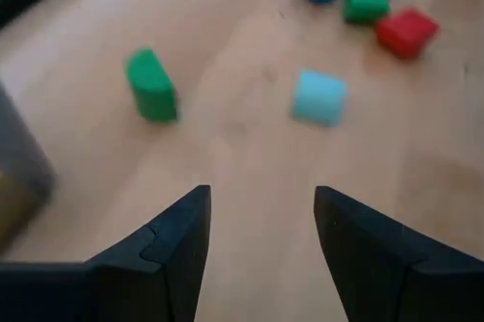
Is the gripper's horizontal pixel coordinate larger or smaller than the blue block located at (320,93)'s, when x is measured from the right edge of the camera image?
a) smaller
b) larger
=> b)
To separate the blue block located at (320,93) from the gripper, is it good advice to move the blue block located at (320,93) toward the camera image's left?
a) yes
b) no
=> b)
